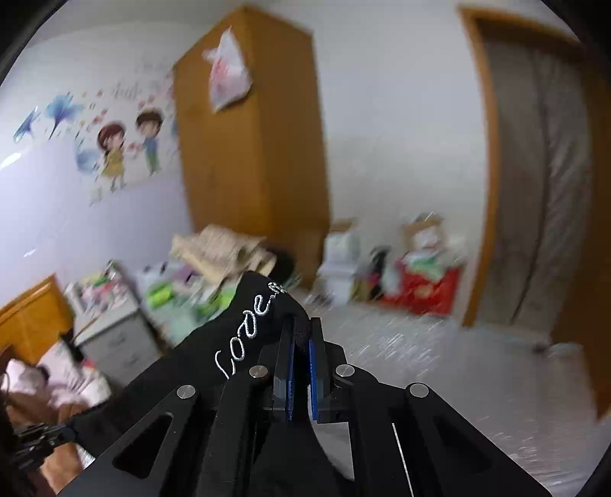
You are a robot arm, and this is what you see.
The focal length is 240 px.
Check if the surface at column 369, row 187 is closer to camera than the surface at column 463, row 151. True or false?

false

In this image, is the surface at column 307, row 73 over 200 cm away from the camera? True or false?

false

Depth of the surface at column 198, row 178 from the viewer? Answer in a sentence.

In camera coordinates, the surface at column 198, row 178 has a depth of 130.2 cm.

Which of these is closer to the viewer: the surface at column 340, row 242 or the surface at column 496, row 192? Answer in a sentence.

Comparing the surface at column 340, row 242 with the surface at column 496, row 192, the nearer to the camera is the surface at column 496, row 192.

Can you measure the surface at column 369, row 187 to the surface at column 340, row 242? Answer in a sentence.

The straight-line distance between the surface at column 369, row 187 and the surface at column 340, row 242 is 37.7 cm.

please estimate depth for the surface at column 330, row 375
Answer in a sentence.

From where the picture was taken, the surface at column 330, row 375 is about 7.6 cm away.

